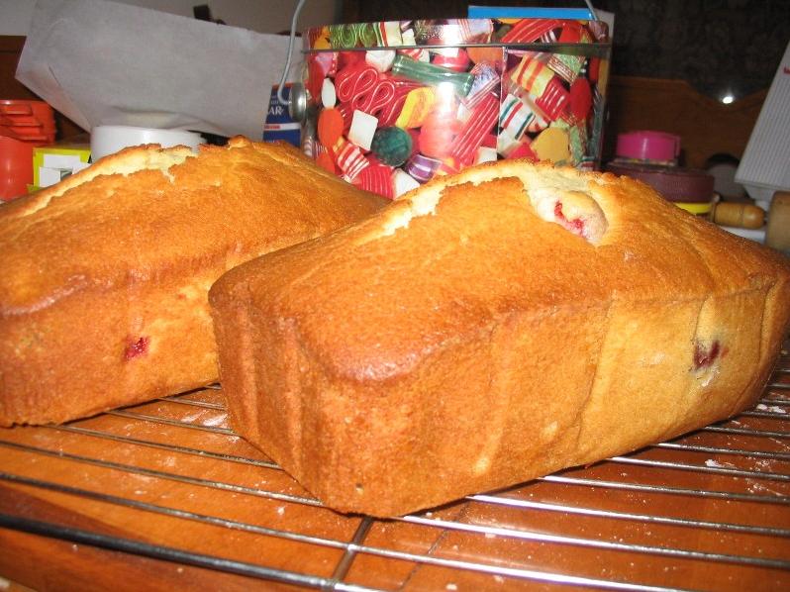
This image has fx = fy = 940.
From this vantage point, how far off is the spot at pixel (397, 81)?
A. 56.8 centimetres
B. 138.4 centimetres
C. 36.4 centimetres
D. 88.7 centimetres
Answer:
A. 56.8 centimetres
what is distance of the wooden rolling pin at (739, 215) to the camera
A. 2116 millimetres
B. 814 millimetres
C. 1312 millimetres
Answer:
B. 814 millimetres
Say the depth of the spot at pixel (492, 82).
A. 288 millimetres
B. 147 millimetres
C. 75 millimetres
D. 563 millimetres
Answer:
D. 563 millimetres
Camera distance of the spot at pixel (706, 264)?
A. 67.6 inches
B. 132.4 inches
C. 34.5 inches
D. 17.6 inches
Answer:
D. 17.6 inches
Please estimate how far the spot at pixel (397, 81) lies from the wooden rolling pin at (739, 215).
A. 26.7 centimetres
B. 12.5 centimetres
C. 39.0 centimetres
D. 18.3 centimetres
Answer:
C. 39.0 centimetres
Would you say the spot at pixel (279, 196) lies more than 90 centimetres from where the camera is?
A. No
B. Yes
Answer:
A. No
